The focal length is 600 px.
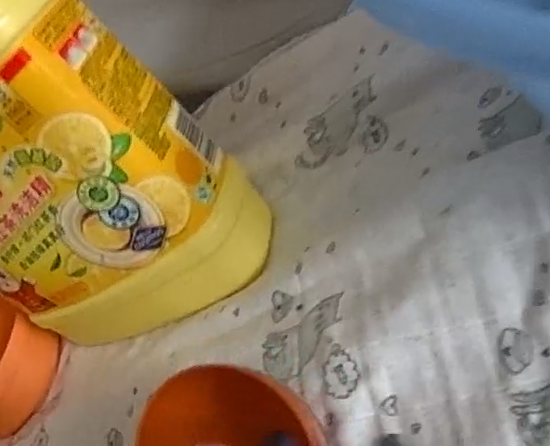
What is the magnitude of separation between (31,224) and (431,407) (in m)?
0.181

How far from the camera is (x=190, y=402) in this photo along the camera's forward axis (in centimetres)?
17.0

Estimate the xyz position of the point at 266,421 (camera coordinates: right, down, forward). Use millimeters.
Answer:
(-3, 56, 163)

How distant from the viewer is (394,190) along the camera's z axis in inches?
9.76

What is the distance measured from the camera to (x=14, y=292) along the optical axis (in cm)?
29.1

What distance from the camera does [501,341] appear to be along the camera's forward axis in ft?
0.583

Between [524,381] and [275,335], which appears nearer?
[524,381]

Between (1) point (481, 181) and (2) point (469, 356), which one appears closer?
(2) point (469, 356)

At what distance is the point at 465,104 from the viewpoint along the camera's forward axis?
0.254 m

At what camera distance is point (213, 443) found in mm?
172

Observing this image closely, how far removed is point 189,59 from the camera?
0.356 metres

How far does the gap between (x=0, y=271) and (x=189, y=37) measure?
174 millimetres

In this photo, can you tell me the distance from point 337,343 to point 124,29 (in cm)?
25.0

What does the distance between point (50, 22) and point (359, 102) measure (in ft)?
0.487

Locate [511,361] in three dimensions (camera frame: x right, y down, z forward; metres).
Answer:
(0.073, 0.042, 0.171)

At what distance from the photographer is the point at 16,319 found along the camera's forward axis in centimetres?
33.0

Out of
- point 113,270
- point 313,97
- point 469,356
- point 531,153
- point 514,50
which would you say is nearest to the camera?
point 514,50

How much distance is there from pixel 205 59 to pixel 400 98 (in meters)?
0.134

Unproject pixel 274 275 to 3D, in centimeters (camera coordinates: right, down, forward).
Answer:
(0.0, 2.3, 26.3)

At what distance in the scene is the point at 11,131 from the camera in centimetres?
21.4

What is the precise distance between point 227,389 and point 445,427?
0.068 metres

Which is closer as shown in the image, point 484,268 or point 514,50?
point 514,50

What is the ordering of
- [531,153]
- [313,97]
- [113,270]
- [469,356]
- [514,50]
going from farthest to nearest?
1. [313,97]
2. [113,270]
3. [531,153]
4. [469,356]
5. [514,50]
